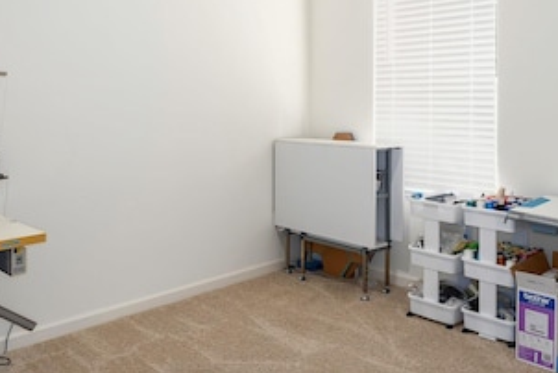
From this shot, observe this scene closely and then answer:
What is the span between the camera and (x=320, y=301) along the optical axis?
399 cm

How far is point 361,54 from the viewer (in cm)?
433

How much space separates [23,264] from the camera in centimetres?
261

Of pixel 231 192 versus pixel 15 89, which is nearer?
pixel 15 89

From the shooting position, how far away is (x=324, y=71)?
15.1 ft

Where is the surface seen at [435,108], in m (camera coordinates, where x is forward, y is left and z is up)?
(3.97, -1.07, 0.54)

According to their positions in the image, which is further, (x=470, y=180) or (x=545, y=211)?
(x=470, y=180)

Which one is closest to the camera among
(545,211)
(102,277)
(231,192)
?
(545,211)

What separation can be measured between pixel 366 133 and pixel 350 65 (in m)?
0.54

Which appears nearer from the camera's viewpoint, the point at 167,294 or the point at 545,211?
the point at 545,211

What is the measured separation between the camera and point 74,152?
3410 millimetres

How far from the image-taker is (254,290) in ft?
13.8

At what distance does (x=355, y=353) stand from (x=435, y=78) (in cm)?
187

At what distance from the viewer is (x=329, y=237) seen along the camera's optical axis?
4.18m

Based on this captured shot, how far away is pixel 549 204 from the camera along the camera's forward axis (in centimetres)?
321

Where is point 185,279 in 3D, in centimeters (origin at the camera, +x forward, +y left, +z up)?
(407, 62, -61)

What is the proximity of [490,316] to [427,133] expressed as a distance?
1.28m

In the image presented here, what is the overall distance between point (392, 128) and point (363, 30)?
0.77m

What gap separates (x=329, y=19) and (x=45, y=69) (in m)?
2.21

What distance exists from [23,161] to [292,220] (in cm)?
195

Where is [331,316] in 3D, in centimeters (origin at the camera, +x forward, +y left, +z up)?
(374, -33, -78)

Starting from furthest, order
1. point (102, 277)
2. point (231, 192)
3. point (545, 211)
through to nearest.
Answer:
point (231, 192) → point (102, 277) → point (545, 211)

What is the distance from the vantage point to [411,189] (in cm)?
418
